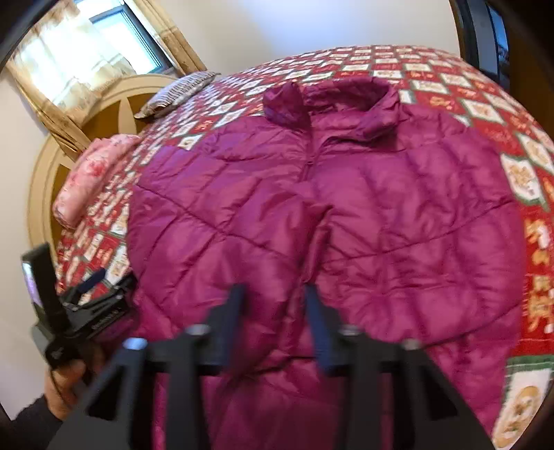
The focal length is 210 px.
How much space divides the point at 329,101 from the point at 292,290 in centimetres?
29.6

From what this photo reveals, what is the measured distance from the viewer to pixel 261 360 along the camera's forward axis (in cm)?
11.1

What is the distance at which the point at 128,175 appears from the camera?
0.609m

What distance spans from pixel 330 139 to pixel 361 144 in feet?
0.140

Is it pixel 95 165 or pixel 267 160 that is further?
pixel 95 165

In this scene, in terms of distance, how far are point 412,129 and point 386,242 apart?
164mm

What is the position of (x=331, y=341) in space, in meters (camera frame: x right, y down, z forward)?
(0.023, 0.040, 0.070)

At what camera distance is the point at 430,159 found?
0.134 m

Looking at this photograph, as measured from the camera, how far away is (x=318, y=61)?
60.2cm

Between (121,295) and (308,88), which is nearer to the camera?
(121,295)

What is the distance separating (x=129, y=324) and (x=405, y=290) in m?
0.256

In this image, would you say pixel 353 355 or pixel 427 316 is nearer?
pixel 353 355

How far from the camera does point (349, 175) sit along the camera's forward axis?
16.9 centimetres

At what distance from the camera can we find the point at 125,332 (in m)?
0.179

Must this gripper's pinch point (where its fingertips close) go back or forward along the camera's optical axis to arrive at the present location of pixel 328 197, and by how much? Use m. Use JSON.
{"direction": "forward", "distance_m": 0.032}

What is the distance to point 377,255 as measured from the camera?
0.415 ft

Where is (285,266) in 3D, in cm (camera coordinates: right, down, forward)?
(0.9, 1.7, 12.0)

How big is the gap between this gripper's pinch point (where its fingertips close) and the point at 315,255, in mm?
36

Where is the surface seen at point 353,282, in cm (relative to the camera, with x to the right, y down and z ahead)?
(5.3, 3.0, 12.6)

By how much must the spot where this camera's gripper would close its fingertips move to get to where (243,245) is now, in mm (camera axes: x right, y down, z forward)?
(-18, -30, 2)

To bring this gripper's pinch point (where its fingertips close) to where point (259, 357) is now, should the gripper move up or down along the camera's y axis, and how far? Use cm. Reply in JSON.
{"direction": "down", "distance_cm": 3.4}

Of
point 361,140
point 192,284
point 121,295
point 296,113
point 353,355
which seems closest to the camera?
point 353,355

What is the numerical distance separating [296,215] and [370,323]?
80mm

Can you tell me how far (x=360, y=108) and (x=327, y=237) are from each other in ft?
0.763

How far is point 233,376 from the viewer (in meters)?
0.117

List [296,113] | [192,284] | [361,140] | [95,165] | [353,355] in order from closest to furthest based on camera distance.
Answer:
1. [353,355]
2. [192,284]
3. [361,140]
4. [296,113]
5. [95,165]

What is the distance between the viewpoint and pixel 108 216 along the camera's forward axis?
450mm
